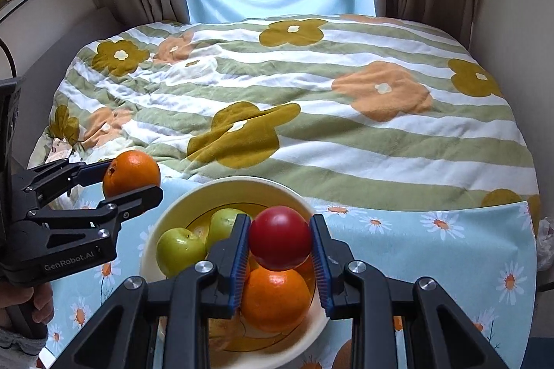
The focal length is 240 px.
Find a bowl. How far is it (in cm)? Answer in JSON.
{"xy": [239, 186], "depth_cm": 25.4}
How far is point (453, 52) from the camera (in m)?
0.678
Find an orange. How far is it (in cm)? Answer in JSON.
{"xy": [275, 298], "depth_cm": 15.6}
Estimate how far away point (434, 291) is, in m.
0.058
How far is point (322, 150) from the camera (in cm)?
51.8
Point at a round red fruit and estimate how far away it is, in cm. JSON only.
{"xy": [280, 237], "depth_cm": 10.7}
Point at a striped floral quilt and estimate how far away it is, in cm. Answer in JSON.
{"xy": [316, 130], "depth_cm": 54.0}
